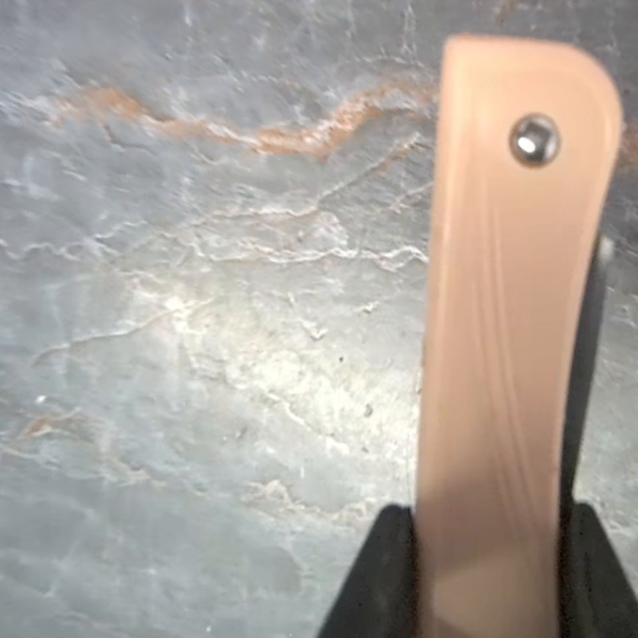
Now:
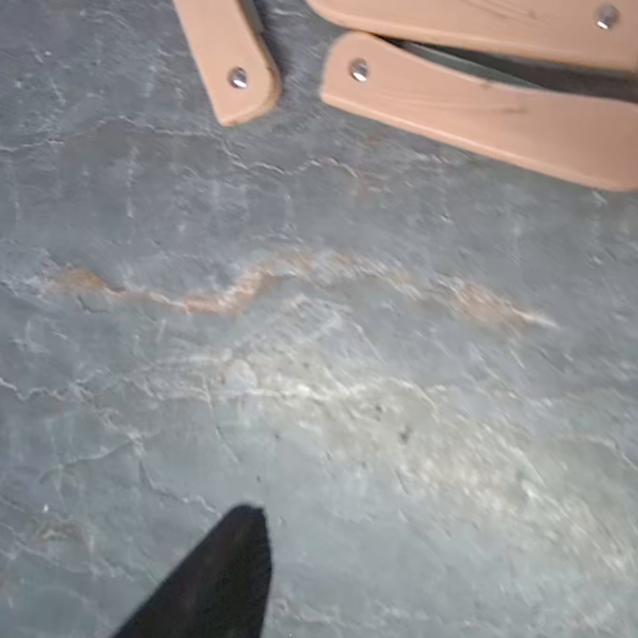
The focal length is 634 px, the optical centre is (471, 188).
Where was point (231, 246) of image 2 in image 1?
[326, 68]
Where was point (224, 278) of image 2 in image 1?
[314, 109]
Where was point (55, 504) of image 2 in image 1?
[56, 394]
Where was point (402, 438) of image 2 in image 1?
hidden
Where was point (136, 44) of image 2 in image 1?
out of view
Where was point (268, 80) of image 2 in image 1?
out of view
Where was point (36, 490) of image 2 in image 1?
[28, 377]
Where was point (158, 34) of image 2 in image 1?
out of view
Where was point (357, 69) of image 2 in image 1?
out of view
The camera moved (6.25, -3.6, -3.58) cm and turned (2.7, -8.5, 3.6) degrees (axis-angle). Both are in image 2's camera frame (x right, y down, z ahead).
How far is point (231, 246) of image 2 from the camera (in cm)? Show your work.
In image 1: (326, 68)
Lens distortion: small, but non-square pixels can throw off triangulation
Depth ≈ 20.0 cm
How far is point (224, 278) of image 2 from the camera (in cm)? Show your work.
In image 1: (314, 109)
Lens distortion: small, but non-square pixels can throw off triangulation
Depth ≈ 20.2 cm
